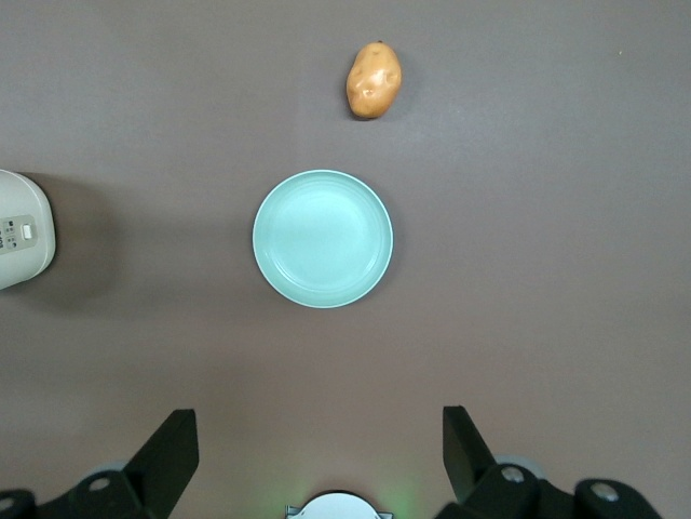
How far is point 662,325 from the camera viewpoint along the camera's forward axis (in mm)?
636

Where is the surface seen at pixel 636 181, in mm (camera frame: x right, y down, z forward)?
(408, -113, 588)

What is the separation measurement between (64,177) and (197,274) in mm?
231

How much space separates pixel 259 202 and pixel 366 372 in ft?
1.011

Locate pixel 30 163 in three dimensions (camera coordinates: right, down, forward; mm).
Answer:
(-457, -138, 589)

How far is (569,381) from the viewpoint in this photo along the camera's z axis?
658 millimetres

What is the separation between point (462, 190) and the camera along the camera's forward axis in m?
0.593

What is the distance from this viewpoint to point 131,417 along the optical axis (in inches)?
26.67

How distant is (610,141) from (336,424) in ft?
1.936

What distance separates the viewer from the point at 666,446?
2.238 feet

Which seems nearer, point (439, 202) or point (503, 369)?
point (439, 202)

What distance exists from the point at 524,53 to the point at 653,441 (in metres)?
0.649

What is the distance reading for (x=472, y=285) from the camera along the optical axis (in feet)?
2.047

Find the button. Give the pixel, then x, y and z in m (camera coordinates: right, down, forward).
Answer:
(27, 229), at (-0.426, -0.040, 0.543)

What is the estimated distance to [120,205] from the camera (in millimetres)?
602

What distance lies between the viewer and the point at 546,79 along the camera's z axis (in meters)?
0.560

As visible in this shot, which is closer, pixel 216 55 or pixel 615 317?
pixel 216 55

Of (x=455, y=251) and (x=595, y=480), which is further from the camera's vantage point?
(x=455, y=251)
